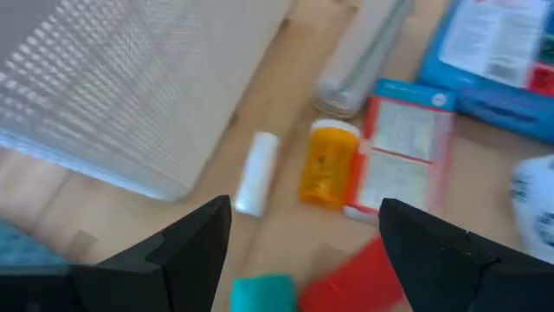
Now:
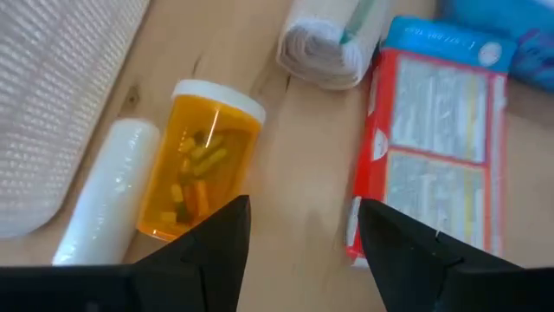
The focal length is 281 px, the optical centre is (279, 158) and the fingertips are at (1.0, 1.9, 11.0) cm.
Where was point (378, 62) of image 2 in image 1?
[369, 103]
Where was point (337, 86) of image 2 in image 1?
[344, 116]
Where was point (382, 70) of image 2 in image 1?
[370, 107]
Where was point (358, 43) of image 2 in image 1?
[353, 92]
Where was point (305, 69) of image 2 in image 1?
[326, 106]
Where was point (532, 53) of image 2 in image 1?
[466, 99]
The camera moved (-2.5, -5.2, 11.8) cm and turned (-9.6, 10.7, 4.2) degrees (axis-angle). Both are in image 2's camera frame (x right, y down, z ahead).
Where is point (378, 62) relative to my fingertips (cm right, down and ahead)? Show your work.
Same point in image 1: (369, 103)
Lens distortion: small
Without the rotation = (369, 103) rotated by (9.6, -10.7, -4.2) degrees = (311, 51)
Shift in x = 311 - 378 = -67 px
Pixels from centre = 311 - 279 = 32 px
Depth = (focal length · move right - pixels from centre · move ahead) / shift = (281 · (-2.5) - 32 · 11.8) / (-67) = (-702.5 - 377.6) / (-67) = -1080.1 / (-67) = 16.1 cm
Right of the camera = (x - centre x) · depth / focal length = (378 - 279) · 16.1 / 281 = 5.7 cm
Down from the camera = (y - centre y) · depth / focal length = (62 - 158) · 16.1 / 281 = -5.5 cm
Offset = (right, down, depth) - fingertips = (5.7, -5.5, 16.1) - (1.0, 1.9, 11.0) = (4.7, -7.4, 5.1) cm
If I closed now, would that point be between the fingertips? no
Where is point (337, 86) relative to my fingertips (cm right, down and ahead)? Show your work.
Same point in image 1: (344, 116)
Lens distortion: small
Without the rotation = (344, 116) rotated by (9.6, -10.7, -4.2) degrees = (287, 65)
Shift in x = 287 - 337 = -50 px
Pixels from centre = 287 - 279 = 8 px
Depth = (focal length · move right - pixels from centre · move ahead) / shift = (281 · (-2.5) - 8 · 11.8) / (-50) = (-702.5 - 94.4) / (-50) = -796.9 / (-50) = 15.9 cm
Right of the camera = (x - centre x) · depth / focal length = (337 - 279) · 15.9 / 281 = 3.3 cm
Down from the camera = (y - centre y) · depth / focal length = (86 - 158) · 15.9 / 281 = -4.1 cm
Offset = (right, down, depth) - fingertips = (3.3, -4.1, 15.9) - (1.0, 1.9, 11.0) = (2.3, -6.0, 4.9) cm
If I closed now, would that point be between the fingertips? no
